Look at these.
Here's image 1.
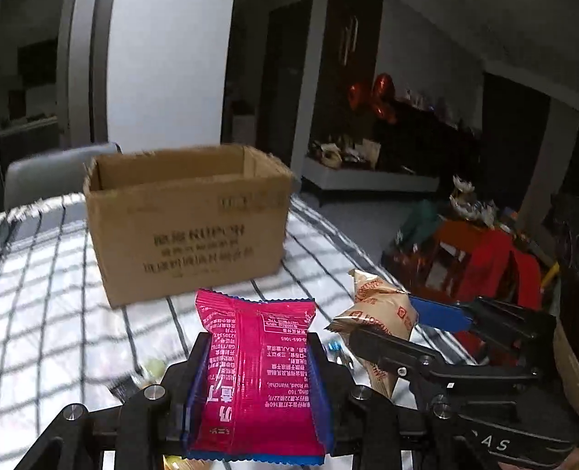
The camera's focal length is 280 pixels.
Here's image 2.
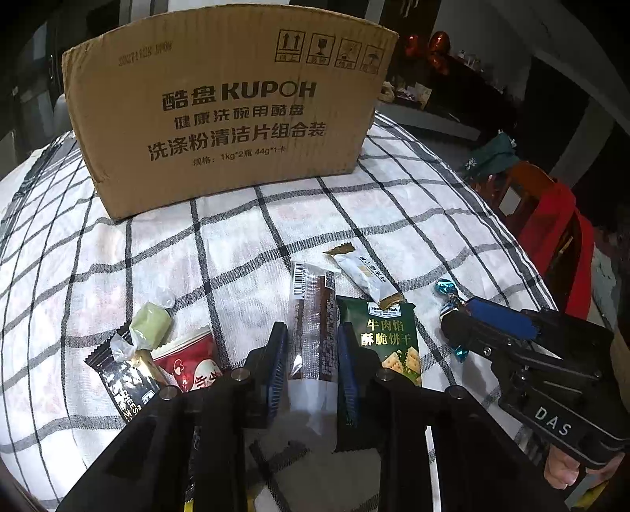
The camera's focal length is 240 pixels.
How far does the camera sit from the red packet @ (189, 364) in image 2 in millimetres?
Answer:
95 mm
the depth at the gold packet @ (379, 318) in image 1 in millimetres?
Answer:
140 mm
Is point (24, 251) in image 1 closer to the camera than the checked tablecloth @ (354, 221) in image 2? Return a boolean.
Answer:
false
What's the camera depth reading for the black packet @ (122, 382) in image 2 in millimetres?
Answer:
85 mm
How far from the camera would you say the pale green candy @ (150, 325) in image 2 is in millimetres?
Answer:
105 mm
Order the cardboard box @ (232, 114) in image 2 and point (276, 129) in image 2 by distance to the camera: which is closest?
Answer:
the cardboard box @ (232, 114) in image 2
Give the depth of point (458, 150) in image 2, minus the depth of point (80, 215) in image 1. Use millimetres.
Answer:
1926 mm
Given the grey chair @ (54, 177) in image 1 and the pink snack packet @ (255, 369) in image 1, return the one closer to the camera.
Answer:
the pink snack packet
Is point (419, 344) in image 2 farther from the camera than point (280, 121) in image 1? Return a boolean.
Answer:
false
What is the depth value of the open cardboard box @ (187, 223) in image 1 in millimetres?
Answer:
280 mm
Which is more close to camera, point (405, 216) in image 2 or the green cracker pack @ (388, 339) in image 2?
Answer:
the green cracker pack @ (388, 339) in image 2
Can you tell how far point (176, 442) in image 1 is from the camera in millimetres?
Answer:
55 mm
